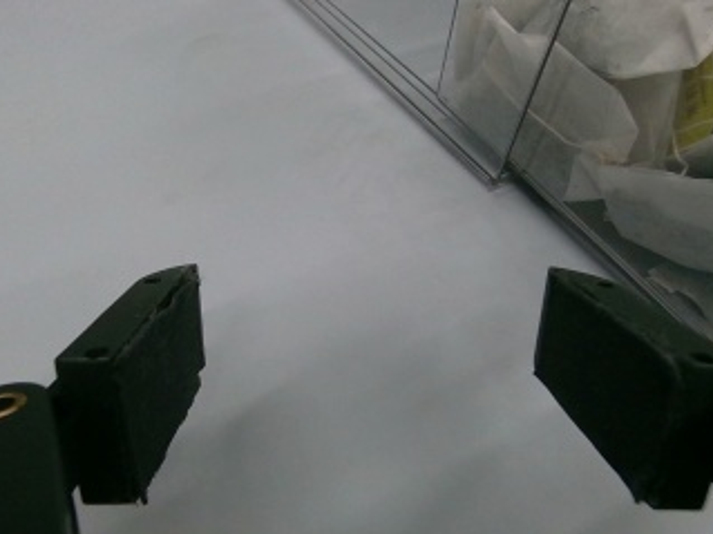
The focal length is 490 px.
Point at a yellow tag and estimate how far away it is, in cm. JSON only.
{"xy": [698, 99], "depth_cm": 10.8}
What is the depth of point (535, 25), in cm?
13.3
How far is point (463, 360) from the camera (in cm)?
12.7
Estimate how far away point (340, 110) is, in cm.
18.9
